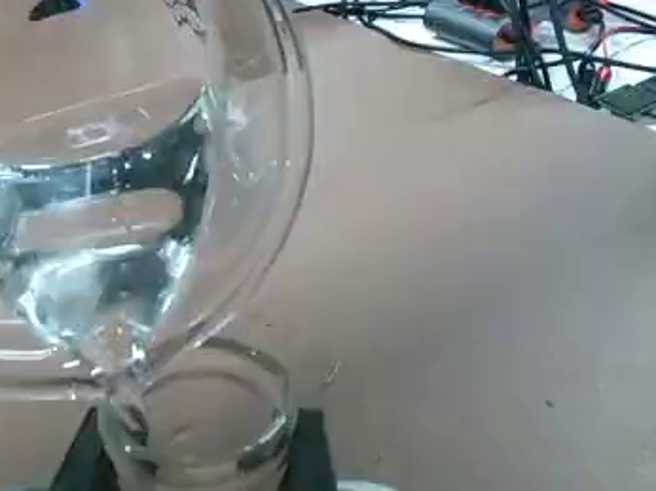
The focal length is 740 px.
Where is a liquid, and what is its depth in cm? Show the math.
Position in the image: (84, 196)
Edges: (87, 103), (87, 359)
Apparent span = 359 - 103 = 256 px
Physical span ≈ 6.6 cm
Depth = focal length · physical span / apparent span = 740 · 6.6 / 256 = 19.1 cm
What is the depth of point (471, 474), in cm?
29.3
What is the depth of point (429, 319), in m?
0.373
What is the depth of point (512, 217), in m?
0.433
